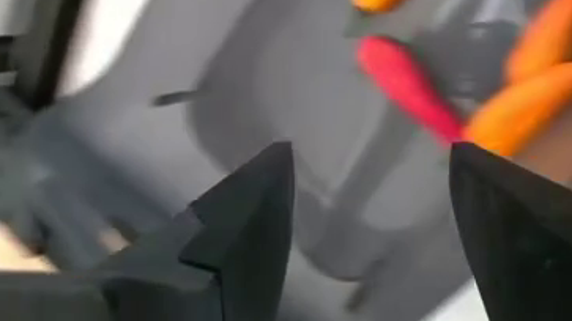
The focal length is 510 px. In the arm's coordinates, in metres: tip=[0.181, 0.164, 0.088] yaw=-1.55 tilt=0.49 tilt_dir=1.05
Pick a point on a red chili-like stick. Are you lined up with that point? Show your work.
Red chili-like stick: at (388, 63)
Where the gripper would land: (458, 111)
Offset right in the picture ≈ -0.027 m
Offset up in the picture ≈ 0.019 m
Picture right, in the arm's axes = (cos(yaw), sin(yaw)) = (cos(-1.55), sin(-1.55)) = (0.021, -1.000)
Picture up, in the arm's axes = (-sin(yaw), cos(yaw)) = (1.000, 0.021)
Move = offset right × picture right + offset up × picture up = -0.027 × (0.021, -1.000) + 0.019 × (1.000, 0.021) = (0.018, 0.027) m
New position = tip + move = (0.181, 0.164) + (0.018, 0.027) = (0.199, 0.191) m
Distance to move = √(0.018² + 0.027²) = 0.032 m
Lined up (within 0.02 m)? 0.032 ≥ 0.02, so no
